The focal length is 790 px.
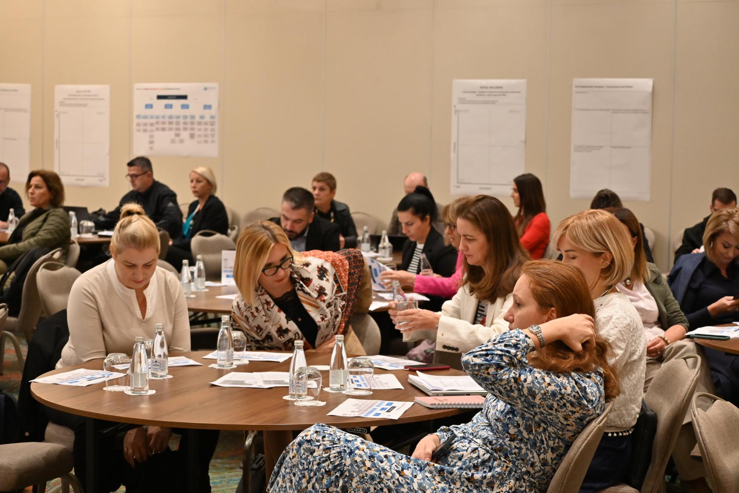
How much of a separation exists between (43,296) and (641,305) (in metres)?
3.51

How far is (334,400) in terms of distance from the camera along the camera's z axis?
9.75 ft

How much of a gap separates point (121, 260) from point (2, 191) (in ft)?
23.2

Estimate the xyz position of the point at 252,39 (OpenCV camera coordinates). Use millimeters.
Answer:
(-1508, -2666, 10195)

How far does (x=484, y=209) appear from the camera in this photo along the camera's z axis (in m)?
3.87

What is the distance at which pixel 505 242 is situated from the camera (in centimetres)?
388

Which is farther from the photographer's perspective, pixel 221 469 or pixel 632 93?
pixel 632 93

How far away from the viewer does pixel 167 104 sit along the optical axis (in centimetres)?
1055

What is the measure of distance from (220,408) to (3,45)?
33.4ft

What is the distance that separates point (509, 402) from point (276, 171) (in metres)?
8.28

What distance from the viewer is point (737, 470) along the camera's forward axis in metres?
2.52

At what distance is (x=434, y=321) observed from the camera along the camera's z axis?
3725mm

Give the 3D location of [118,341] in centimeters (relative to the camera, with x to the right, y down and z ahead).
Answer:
(-114, 43, 360)

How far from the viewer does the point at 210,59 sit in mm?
10359

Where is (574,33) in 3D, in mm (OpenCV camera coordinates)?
(2344, -2437, 9070)

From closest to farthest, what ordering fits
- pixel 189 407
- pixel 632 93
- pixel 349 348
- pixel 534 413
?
pixel 534 413 < pixel 189 407 < pixel 349 348 < pixel 632 93

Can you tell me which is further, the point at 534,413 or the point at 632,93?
the point at 632,93

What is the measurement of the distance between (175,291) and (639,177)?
663cm

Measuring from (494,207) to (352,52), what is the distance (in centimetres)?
644

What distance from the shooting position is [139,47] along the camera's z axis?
34.9 feet

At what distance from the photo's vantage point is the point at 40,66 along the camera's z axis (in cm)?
1107

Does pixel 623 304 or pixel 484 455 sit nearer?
pixel 484 455

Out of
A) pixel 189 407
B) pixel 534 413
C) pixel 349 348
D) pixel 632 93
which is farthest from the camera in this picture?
pixel 632 93
